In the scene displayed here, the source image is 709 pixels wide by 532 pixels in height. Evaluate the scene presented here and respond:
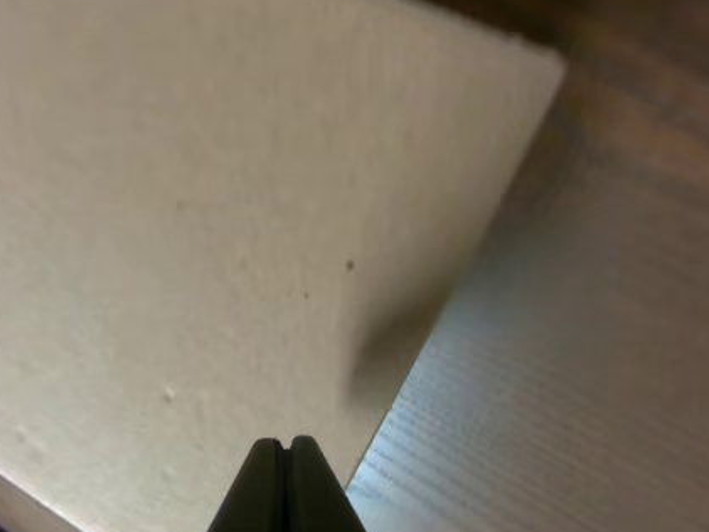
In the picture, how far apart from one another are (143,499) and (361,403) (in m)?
0.057

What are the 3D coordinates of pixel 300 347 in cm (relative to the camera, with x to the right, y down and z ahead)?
(-1.3, 1.9, 12.8)

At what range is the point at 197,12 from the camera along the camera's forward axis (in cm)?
12.2

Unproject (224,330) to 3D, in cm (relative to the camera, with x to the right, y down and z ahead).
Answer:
(-3.1, 1.6, 12.8)

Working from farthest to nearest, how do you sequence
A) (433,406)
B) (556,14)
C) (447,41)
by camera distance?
(433,406), (556,14), (447,41)

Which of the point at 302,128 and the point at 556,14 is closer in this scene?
the point at 302,128

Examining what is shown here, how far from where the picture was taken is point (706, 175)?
19.8 cm

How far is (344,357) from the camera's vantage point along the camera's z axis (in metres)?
0.126

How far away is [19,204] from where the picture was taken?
0.134 metres

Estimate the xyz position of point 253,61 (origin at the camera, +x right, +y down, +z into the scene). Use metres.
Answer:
(-0.023, -0.046, 0.121)

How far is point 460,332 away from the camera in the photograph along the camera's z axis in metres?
0.233

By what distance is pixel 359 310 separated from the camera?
0.125m

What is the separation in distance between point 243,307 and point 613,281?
0.148m

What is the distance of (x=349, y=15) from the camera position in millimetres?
117

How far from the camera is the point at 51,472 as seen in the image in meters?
0.126

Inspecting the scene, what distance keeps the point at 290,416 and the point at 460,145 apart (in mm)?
72

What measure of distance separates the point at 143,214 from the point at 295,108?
4.5cm

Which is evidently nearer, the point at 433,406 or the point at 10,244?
the point at 10,244

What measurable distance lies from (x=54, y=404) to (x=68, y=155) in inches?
2.50

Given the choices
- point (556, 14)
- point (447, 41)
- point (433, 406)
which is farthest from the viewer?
point (433, 406)

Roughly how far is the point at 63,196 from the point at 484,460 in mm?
201

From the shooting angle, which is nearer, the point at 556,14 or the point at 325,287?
the point at 325,287

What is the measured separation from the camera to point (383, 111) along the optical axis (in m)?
0.118
